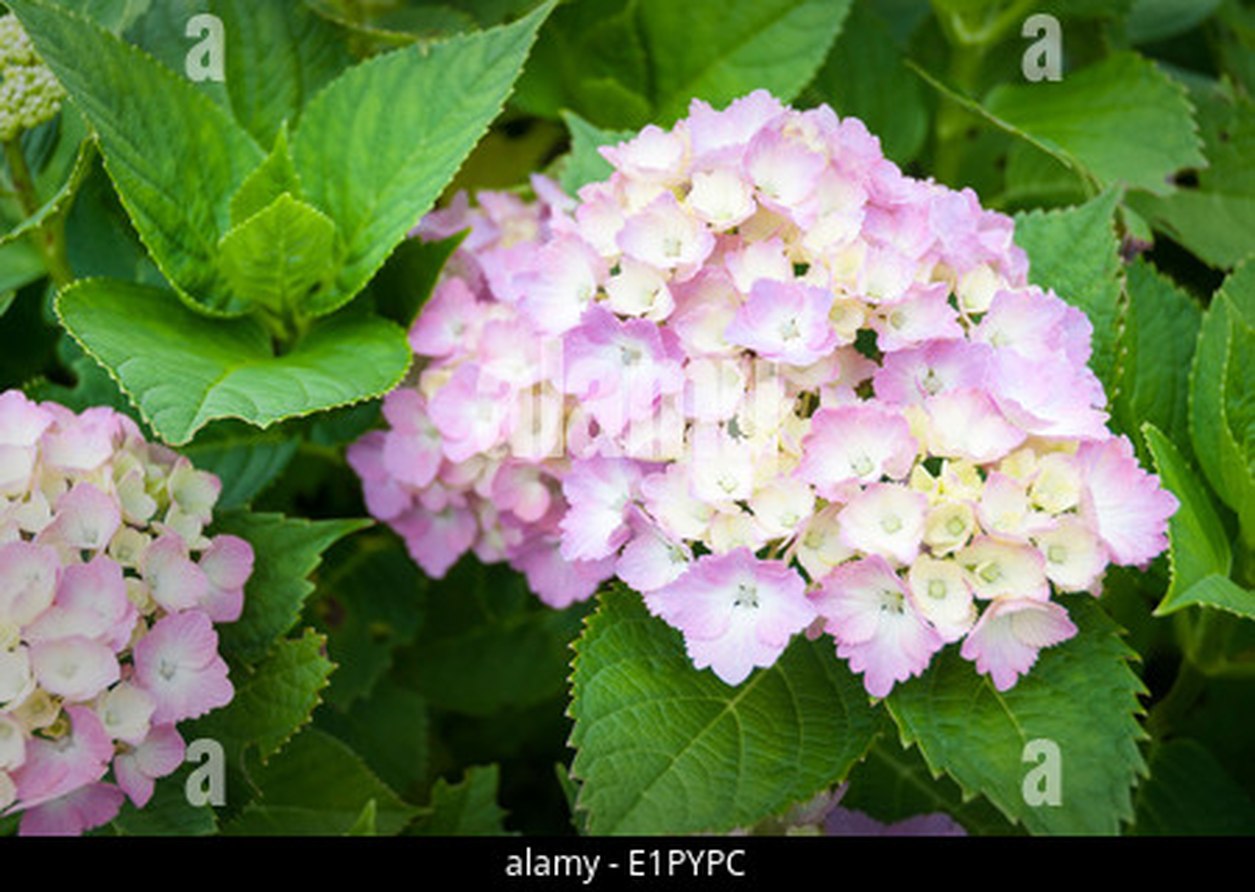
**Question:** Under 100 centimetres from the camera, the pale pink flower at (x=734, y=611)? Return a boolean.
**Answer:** True

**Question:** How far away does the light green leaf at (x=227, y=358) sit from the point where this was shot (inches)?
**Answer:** 23.0 inches.

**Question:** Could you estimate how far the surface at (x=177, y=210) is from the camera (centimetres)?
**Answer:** 59.7 centimetres.

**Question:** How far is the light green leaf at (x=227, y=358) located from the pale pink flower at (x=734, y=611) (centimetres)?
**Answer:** 15.6 centimetres.

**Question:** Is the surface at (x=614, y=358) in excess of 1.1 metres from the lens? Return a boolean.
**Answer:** False

